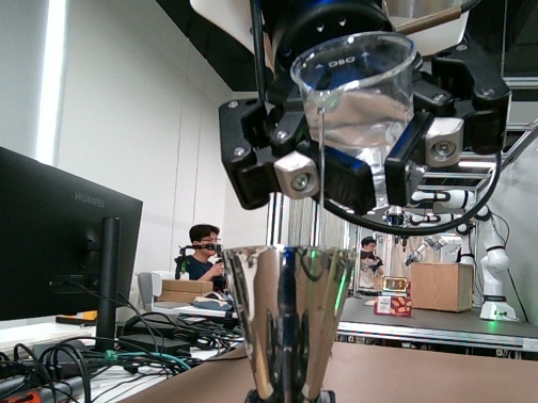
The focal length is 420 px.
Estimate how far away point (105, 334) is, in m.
0.953
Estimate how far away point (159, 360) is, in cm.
92.9
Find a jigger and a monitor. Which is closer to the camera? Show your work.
Jigger: pixel (289, 290), depth ≈ 10.9 cm
Monitor: pixel (54, 232), depth ≈ 89.0 cm
Depths: 10.9 < 89.0
Answer: jigger
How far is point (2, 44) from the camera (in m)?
2.507
